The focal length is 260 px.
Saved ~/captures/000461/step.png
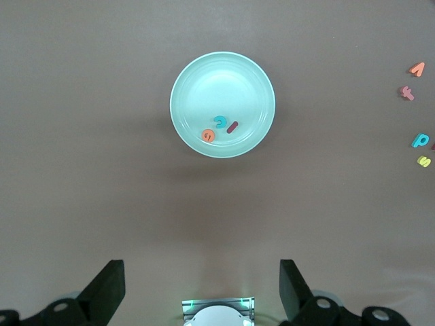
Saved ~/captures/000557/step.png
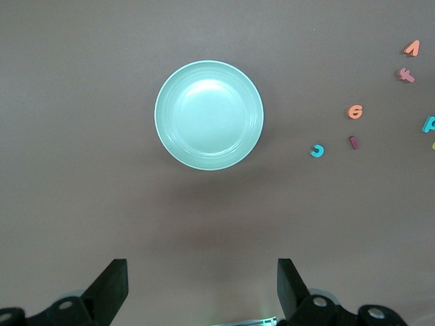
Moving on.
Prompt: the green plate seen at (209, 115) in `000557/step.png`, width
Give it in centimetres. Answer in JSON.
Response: {"value_cm": 20}

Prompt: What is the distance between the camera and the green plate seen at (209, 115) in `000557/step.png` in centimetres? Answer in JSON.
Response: {"value_cm": 50}

